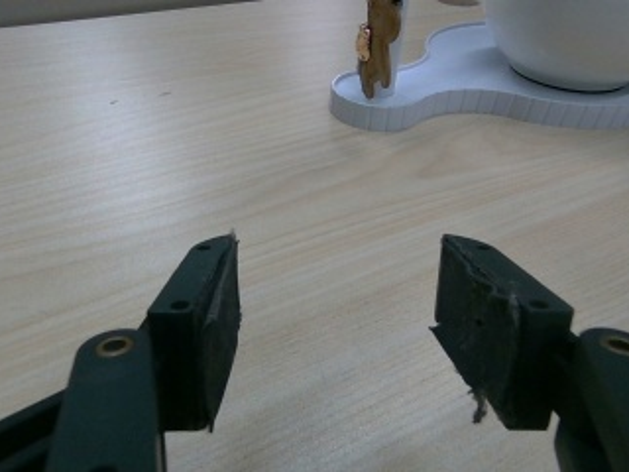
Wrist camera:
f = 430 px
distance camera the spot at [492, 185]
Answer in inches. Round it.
~9 in

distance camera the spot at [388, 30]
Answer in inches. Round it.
~9 in

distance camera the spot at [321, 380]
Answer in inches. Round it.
~5 in

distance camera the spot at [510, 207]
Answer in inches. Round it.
~8 in

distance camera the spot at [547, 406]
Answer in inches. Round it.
~3 in

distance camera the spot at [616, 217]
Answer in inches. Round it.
~8 in

